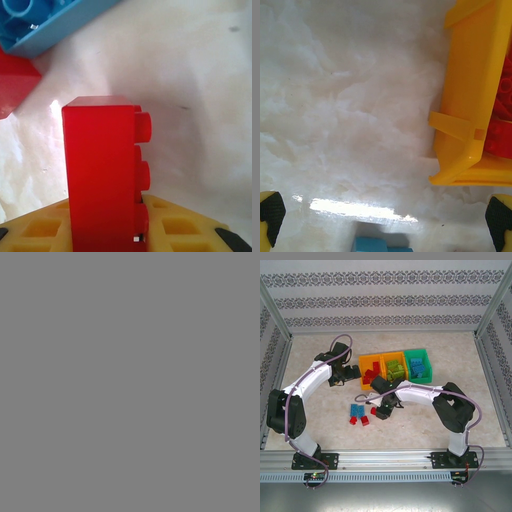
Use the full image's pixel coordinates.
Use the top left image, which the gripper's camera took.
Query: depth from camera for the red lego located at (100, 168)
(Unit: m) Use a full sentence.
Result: The red lego located at (100, 168) has a depth from the camera of 0.057 metres.
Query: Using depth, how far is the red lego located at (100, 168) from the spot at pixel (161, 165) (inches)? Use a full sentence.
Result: The distance separating the red lego located at (100, 168) and the spot at pixel (161, 165) is roughly 2.2 inches.
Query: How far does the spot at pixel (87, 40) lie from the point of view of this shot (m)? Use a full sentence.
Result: The spot at pixel (87, 40) sits 0.098 metres from the camera.
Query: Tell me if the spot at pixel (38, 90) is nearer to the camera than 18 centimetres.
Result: yes
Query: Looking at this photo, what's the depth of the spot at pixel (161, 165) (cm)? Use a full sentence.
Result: In camera coordinates, the spot at pixel (161, 165) has a depth of 10.6 centimetres.
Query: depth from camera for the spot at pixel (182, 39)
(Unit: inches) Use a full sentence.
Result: The range from the camera to the spot at pixel (182, 39) is 3.7 inches.
